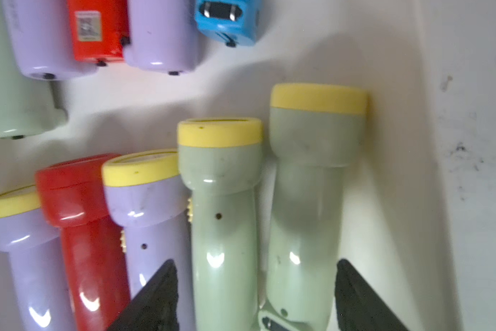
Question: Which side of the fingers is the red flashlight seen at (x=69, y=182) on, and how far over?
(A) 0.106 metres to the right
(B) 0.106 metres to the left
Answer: (B)

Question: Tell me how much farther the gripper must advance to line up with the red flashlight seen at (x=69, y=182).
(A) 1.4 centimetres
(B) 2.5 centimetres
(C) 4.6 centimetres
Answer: (C)

